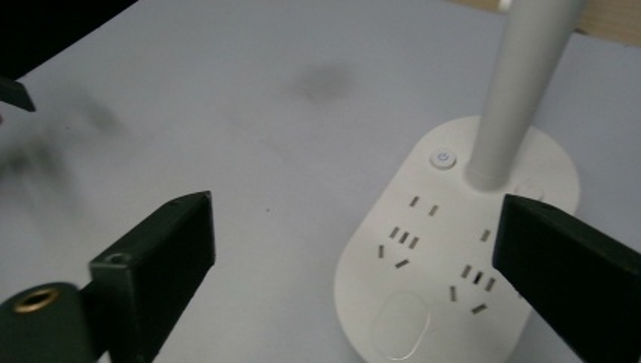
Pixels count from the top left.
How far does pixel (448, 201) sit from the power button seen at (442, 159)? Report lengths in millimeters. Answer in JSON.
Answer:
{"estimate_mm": 30}
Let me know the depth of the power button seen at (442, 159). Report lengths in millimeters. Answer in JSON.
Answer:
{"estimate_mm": 211}
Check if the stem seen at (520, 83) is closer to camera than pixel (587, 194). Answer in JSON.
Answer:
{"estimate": true}
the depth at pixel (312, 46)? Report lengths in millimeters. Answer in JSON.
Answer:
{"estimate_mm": 355}
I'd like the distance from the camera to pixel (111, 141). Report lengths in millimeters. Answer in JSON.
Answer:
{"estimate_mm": 355}
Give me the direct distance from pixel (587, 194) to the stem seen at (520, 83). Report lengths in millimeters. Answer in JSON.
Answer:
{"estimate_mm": 133}
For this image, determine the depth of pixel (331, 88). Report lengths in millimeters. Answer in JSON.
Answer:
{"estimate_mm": 314}
